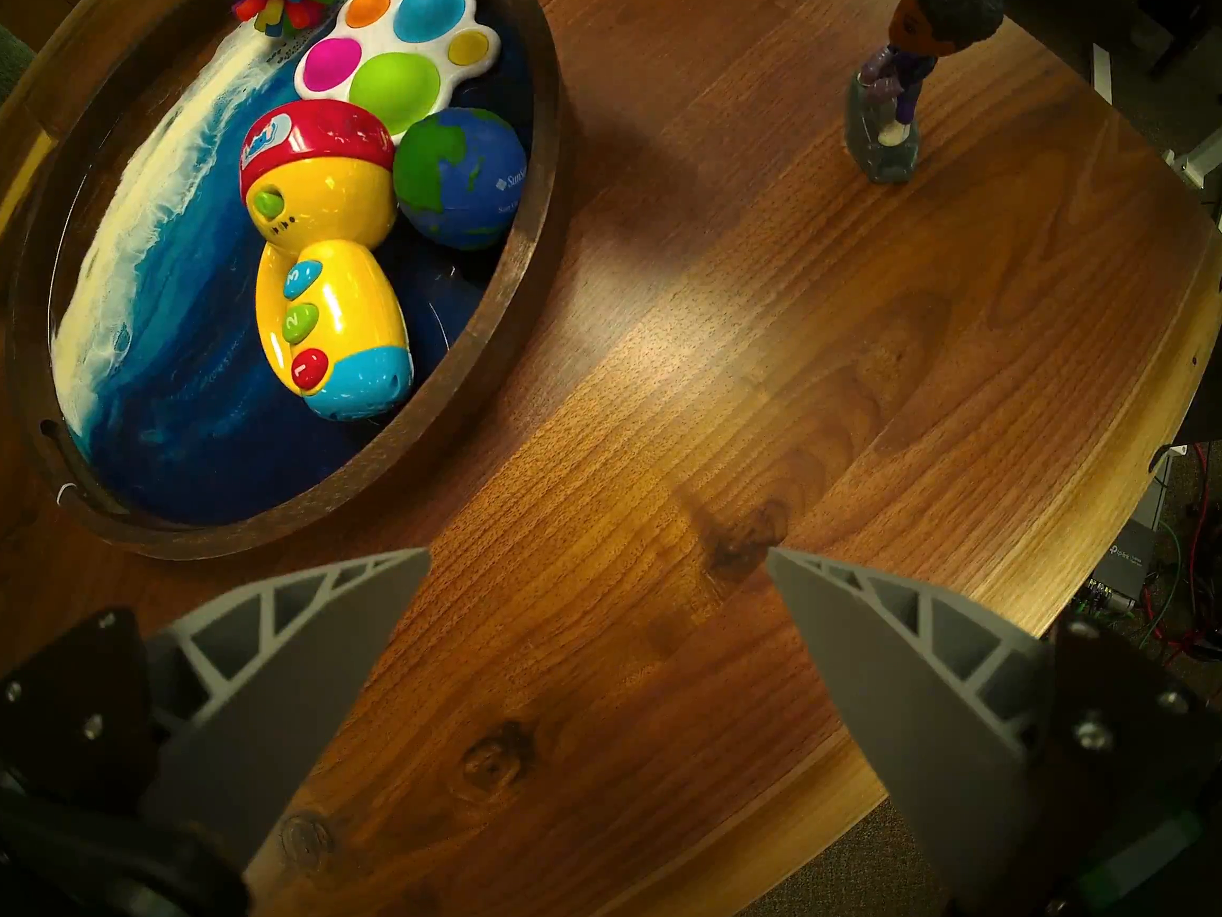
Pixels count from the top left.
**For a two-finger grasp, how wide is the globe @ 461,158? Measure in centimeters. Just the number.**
5.8

